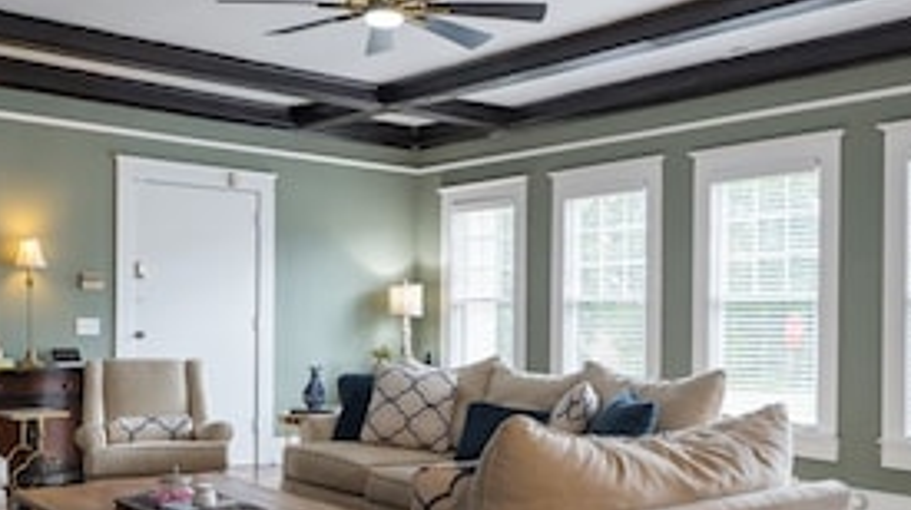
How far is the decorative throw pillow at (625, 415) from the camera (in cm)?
407.8
